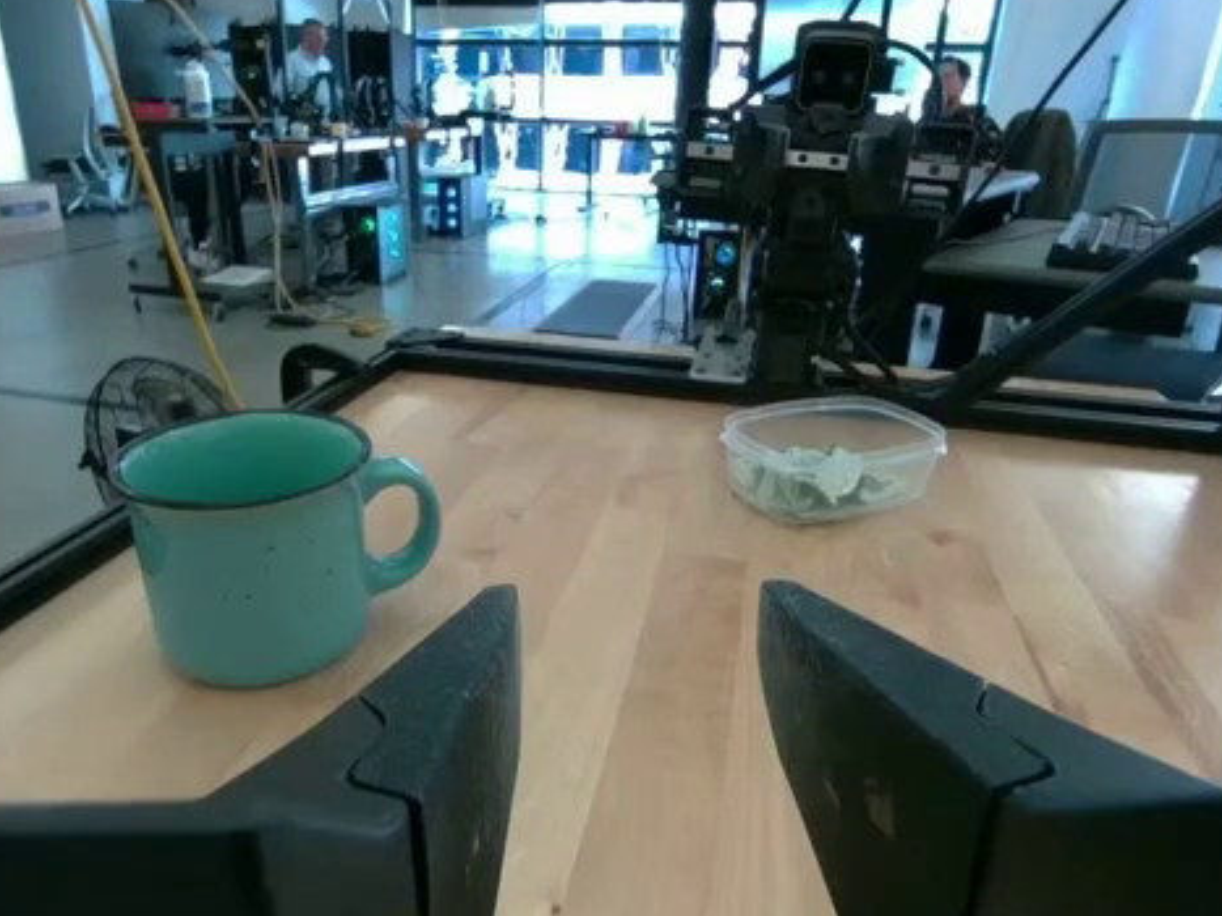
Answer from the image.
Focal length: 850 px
Query: Want the mug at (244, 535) farther from the image centre? Push it from which side, right or left?
Result: Right.
Query: In a selfie-style mirrored version of this photo, is the handle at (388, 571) on the left side?
Result: No.
